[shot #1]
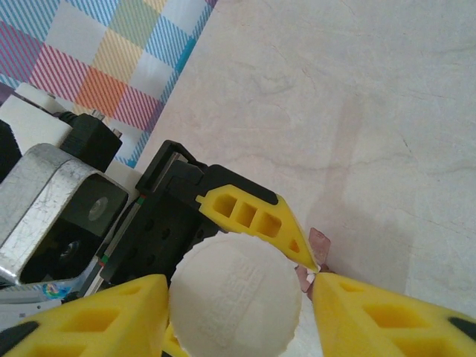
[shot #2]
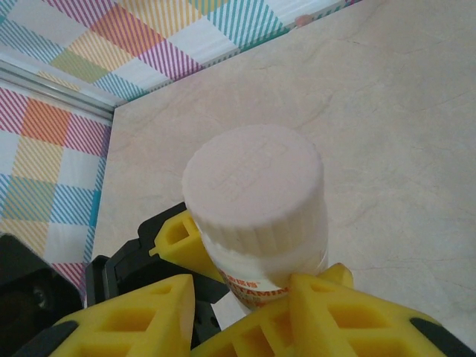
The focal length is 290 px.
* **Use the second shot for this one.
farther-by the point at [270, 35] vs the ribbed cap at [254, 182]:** 15 inches
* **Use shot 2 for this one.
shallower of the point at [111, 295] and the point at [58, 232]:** The point at [111, 295]
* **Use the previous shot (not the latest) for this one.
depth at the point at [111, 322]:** 3 inches
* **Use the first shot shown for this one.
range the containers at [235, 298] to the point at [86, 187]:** 2 inches
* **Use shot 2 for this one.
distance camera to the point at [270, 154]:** 3 inches
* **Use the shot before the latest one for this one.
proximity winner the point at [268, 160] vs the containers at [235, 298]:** The containers at [235, 298]
